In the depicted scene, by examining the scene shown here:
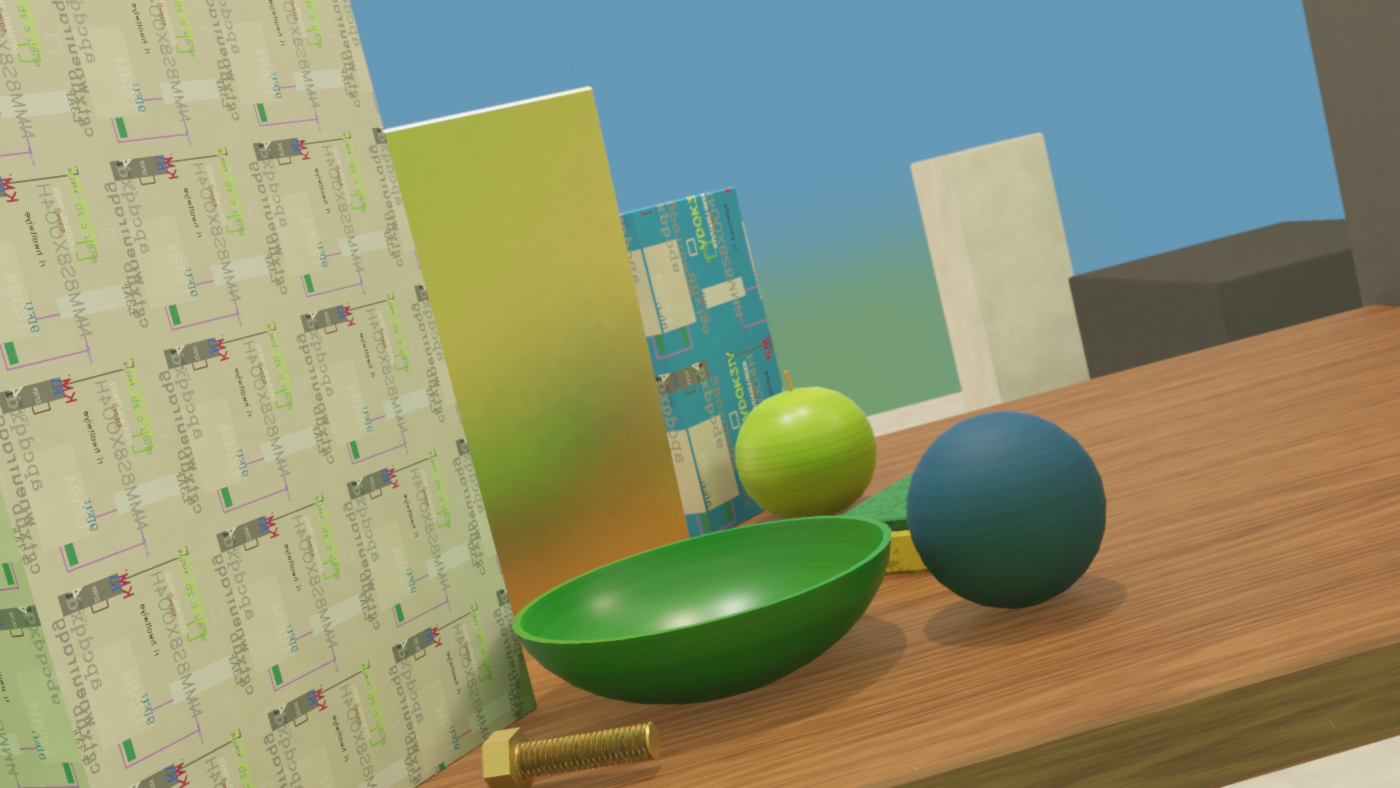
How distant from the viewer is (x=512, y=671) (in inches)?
23.67

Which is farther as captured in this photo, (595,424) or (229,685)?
(595,424)

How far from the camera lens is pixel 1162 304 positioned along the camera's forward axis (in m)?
2.274

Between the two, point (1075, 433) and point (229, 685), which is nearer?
point (229, 685)

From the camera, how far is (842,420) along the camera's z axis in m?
0.800

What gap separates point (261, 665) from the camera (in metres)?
0.504

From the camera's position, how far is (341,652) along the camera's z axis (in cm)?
53.2

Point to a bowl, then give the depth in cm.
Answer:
(705, 594), 65.1 cm

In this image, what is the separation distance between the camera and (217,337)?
50.8cm

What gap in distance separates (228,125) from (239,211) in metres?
0.028

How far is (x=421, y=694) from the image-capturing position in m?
0.560

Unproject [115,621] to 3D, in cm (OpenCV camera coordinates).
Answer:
(-16.6, 6.5, 46.2)

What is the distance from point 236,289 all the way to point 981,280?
2.446 metres

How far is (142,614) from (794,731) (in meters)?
0.201

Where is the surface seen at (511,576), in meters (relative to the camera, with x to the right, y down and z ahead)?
(-0.083, 0.081, 0.717)

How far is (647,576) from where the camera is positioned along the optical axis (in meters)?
0.654

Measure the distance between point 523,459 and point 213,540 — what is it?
0.231 meters

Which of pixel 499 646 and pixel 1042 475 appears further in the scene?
pixel 499 646
